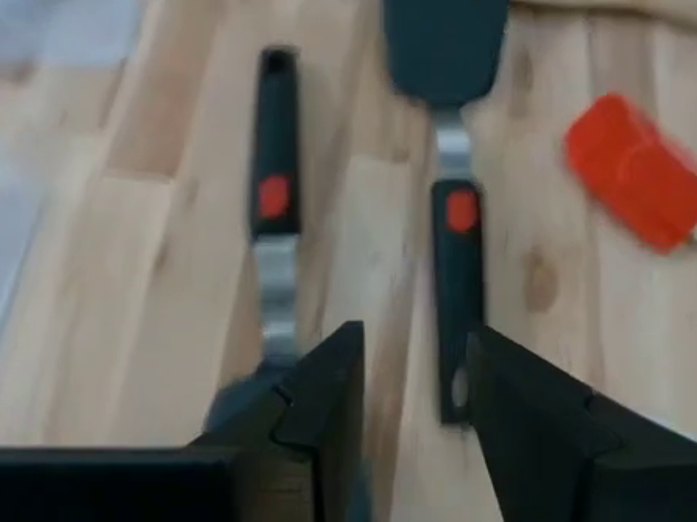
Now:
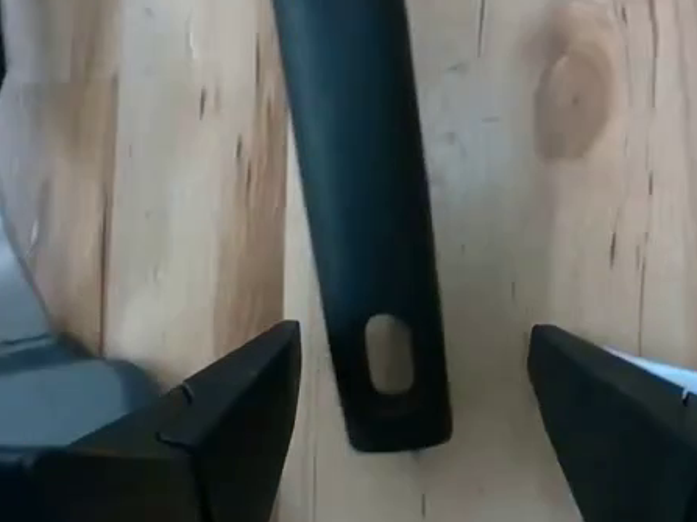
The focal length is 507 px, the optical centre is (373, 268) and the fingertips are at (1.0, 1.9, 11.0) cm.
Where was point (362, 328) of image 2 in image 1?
[453, 374]
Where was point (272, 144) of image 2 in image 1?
[408, 281]
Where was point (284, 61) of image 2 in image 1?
[435, 242]
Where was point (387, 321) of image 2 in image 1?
[461, 372]
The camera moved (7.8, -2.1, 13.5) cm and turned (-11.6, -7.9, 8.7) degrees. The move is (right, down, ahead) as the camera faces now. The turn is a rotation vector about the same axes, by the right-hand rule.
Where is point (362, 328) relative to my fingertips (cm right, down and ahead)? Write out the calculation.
Match in image 1: (453, 374)
Lens distortion: small
Without the rotation = (453, 374) rotated by (11.6, 7.9, -8.7) degrees = (532, 253)
Disparity in x = 532 - 362 = 170 px
Pixels from centre = 532 - 373 = 159 px
Depth = (focal length * move right - pixels from centre * move ahead) / disparity = (507 * 7.8 - 159 * 13.5) / 170 = (3954.6 - 2146.5) / 170 = 1808.1 / 170 = 10.6 cm
Right of the camera = (x - centre x) * depth / focal length = (362 - 373) * 10.6 / 507 = -0.2 cm
Down from the camera = (y - centre y) * depth / focal length = (328 - 268) * 10.6 / 507 = 1.3 cm
Offset = (right, down, depth) - fingertips = (-0.2, 1.3, 10.6) - (1.0, 1.9, 11.0) = (-1.2, -0.6, -0.4) cm
Would the fingertips close on that exact spot? yes
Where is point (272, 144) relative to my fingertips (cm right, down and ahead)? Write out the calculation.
Match in image 1: (408, 281)
Lens distortion: small
Without the rotation = (408, 281) rotated by (11.6, 7.9, -8.7) degrees = (474, 166)
Disparity in x = 474 - 272 = 202 px
Pixels from centre = 474 - 373 = 101 px
Depth = (focal length * move right - pixels from centre * move ahead) / disparity = (507 * 7.8 - 101 * 13.5) / 202 = (3954.6 - 1363.5) / 202 = 2591.1 / 202 = 12.8 cm
Right of the camera = (x - centre x) * depth / focal length = (272 - 373) * 12.8 / 507 = -2.5 cm
Down from the camera = (y - centre y) * depth / focal length = (144 - 268) * 12.8 / 507 = -3.1 cm
Offset = (right, down, depth) - fingertips = (-2.5, -3.1, 12.8) - (1.0, 1.9, 11.0) = (-3.5, -5.0, 1.8) cm
Would the fingertips close on that exact spot? no
